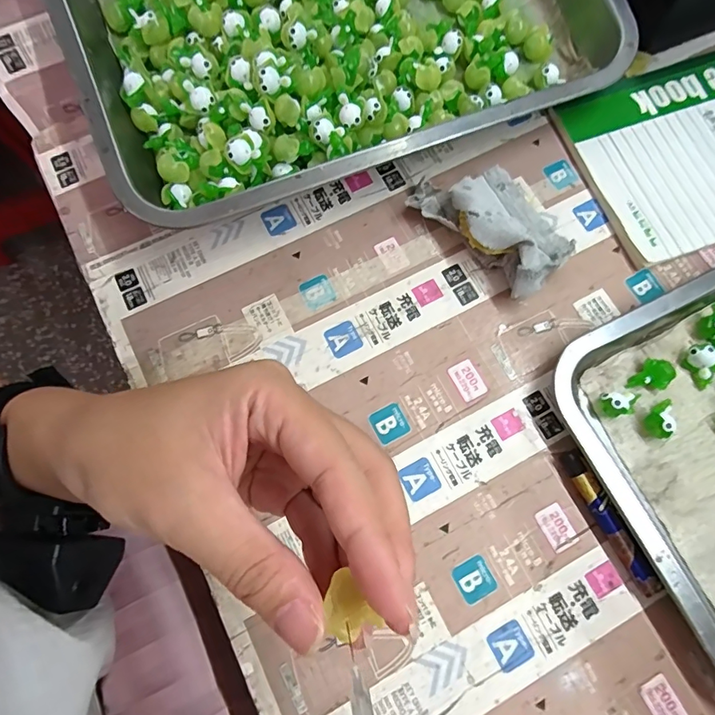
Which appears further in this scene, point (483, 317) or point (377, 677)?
point (483, 317)

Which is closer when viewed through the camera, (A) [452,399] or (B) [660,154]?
(A) [452,399]

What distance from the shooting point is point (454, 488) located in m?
0.259

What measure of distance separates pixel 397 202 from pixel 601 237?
140 mm

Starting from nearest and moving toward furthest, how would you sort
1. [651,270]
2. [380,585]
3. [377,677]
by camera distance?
1. [380,585]
2. [377,677]
3. [651,270]

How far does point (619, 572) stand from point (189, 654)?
0.828 feet

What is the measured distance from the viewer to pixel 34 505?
0.644 ft

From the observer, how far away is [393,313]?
0.943 feet

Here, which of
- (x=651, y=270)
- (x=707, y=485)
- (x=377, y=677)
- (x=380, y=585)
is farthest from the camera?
(x=651, y=270)

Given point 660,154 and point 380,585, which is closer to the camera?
point 380,585

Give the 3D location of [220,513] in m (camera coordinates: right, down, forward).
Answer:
(-0.041, 0.047, 0.136)

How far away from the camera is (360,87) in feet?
1.014

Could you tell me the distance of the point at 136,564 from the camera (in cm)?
28.2

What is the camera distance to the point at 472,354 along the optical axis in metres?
0.280

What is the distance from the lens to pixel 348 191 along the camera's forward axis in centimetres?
31.1

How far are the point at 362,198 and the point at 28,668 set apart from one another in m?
0.290

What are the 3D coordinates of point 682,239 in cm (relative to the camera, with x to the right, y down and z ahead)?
(21.4, -7.8, 29.8)

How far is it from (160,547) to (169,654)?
60 mm

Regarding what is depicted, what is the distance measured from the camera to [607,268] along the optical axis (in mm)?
299

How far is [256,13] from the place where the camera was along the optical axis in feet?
1.011

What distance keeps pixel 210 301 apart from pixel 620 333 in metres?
0.252

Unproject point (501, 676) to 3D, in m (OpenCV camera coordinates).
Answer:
(0.075, 0.166, 0.236)

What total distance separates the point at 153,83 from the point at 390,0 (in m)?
0.178
